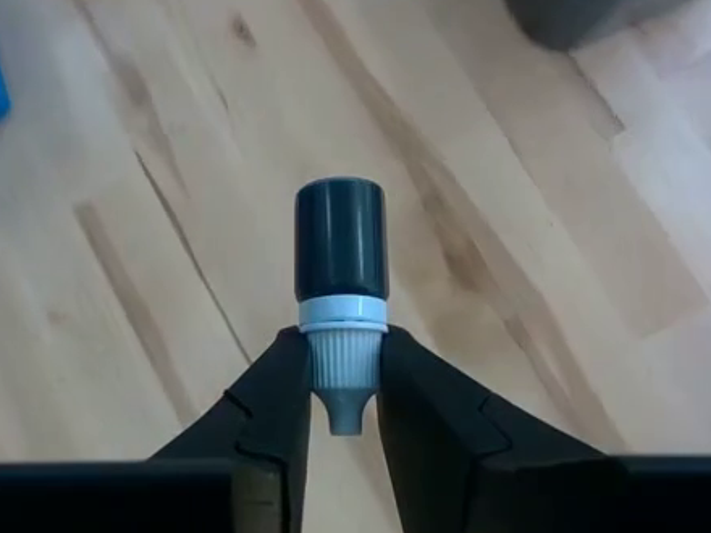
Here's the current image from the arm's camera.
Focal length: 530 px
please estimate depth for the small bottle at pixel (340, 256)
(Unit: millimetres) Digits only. 100
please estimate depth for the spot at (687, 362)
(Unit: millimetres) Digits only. 277
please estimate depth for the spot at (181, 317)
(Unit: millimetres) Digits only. 265
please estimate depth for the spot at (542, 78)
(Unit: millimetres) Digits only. 292
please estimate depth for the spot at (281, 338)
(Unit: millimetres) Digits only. 99
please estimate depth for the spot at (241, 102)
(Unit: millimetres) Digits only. 281
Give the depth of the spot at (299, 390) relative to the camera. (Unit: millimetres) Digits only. 77
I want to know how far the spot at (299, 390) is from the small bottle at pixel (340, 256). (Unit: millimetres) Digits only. 31
